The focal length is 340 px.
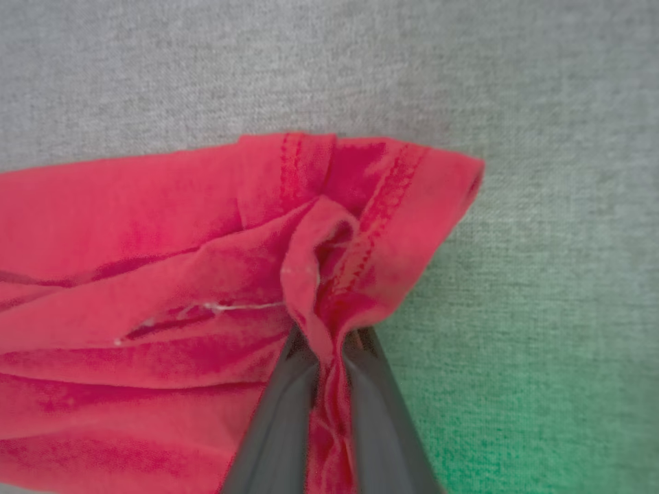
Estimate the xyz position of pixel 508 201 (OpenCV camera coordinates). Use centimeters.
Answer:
(4.4, -1.1, 8.3)

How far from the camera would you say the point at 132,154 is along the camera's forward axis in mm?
107

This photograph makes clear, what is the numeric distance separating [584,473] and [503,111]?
0.296 ft

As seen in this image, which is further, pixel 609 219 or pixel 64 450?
pixel 64 450

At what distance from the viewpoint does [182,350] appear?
0.100 meters

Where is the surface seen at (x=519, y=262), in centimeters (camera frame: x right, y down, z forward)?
(4.6, 0.4, 8.3)

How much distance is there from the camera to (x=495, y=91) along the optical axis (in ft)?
0.275

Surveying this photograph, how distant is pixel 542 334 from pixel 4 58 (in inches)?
8.24

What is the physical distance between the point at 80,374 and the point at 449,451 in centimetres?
11.5

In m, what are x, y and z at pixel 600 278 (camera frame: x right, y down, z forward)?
(0.064, 0.007, 0.079)

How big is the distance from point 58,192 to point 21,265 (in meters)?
0.031

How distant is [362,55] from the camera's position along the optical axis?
0.091m

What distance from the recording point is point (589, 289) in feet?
0.261

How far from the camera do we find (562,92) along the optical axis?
8.1 cm

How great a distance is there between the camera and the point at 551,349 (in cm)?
8.1

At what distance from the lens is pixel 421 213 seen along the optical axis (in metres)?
0.080

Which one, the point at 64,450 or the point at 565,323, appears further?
the point at 64,450

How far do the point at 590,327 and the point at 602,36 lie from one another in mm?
70

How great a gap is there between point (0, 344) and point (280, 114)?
0.121 m

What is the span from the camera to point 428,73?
87mm

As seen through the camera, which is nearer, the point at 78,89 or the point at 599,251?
the point at 599,251
